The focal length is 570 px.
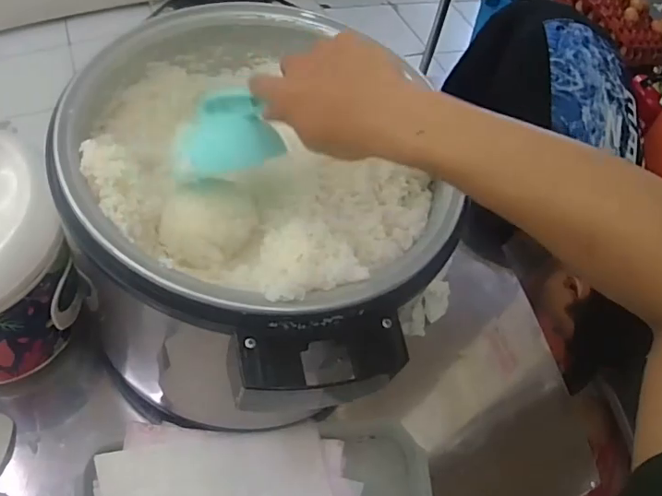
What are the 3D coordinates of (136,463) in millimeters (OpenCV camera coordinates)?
(-198, 240, 564)

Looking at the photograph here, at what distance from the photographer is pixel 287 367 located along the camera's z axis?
374mm

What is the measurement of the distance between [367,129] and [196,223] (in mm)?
165

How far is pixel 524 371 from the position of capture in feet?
5.430

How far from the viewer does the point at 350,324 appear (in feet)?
1.308

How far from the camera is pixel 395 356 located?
397 mm

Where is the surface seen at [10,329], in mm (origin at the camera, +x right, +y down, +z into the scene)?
(-306, 85, 485)

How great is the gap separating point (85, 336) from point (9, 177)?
0.234 metres

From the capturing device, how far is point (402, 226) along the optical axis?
446mm

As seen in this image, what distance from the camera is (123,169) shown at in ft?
1.400

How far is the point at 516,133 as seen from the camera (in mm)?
308

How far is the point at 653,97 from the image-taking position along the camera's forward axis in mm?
1053

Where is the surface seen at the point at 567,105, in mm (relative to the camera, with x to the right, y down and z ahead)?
(385, -205, 818)

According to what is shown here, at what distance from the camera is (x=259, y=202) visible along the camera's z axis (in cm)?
50.6
